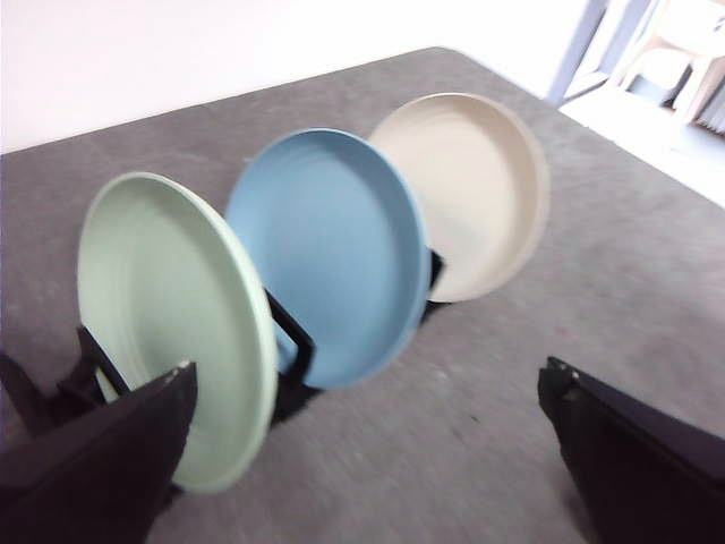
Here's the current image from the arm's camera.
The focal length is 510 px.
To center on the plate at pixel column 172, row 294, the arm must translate left.
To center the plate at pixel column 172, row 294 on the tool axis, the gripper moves 13.8 cm left and 6.8 cm down.
